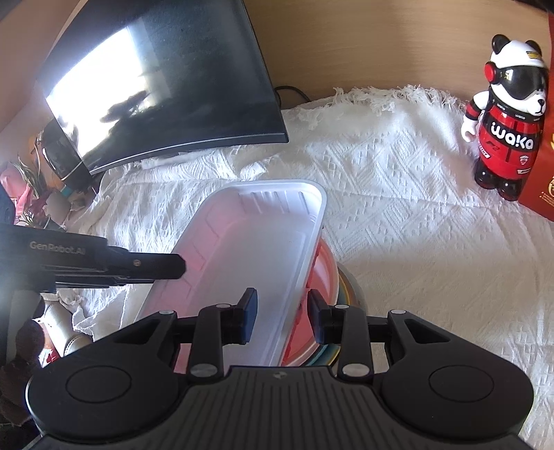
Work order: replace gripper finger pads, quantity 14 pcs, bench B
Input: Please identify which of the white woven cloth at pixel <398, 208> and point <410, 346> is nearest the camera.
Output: Point <410, 346>.
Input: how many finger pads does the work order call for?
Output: The work order calls for 14 pcs of finger pads.
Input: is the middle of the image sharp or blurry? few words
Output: Sharp and in focus
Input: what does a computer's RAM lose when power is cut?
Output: The data stored in it
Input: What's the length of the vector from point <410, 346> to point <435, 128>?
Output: Roughly 0.40m.
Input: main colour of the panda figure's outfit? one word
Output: Red
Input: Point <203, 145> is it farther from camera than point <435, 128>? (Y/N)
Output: Y.
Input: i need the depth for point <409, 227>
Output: Roughly 0.32m.
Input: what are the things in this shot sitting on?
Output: They are on a surface covered with a white, fringed cloth.
